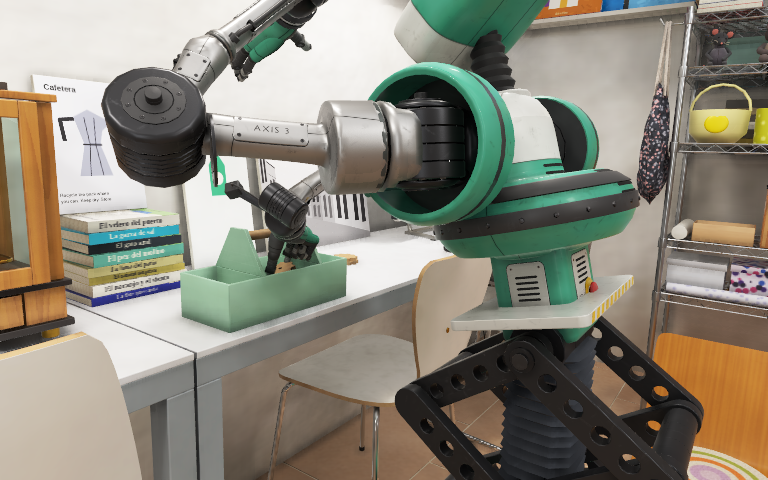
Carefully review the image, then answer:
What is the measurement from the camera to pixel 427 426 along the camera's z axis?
0.813 metres

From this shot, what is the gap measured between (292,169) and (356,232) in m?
0.358

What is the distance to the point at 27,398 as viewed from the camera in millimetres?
500

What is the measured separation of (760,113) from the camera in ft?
6.255

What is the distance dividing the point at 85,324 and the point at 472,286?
2.867ft

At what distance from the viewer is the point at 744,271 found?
2.001m

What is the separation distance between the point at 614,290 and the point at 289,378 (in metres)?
0.916

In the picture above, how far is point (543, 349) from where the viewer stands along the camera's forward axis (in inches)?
27.04

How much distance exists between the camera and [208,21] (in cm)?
135.9

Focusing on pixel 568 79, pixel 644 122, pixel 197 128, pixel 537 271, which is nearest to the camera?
pixel 197 128

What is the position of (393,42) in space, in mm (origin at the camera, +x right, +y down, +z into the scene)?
(36, -755, 2021)

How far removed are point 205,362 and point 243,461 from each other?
3.170 ft

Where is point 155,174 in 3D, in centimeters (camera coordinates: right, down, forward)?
(-23.3, -6.7, 54.0)

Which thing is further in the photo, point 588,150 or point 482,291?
point 482,291

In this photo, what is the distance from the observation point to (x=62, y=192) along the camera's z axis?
3.523 ft

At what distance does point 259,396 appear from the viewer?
65.68 inches

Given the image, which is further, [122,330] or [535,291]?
[122,330]

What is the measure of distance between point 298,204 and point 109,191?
56.1 cm

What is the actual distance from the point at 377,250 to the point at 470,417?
2.961 ft

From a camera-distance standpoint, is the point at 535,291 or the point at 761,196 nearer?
the point at 535,291

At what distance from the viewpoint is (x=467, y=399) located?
2288 mm

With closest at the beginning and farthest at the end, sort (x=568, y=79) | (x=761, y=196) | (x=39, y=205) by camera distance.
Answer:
1. (x=39, y=205)
2. (x=761, y=196)
3. (x=568, y=79)

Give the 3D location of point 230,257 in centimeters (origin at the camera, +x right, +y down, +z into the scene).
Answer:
(-28.8, 3.3, 99.2)
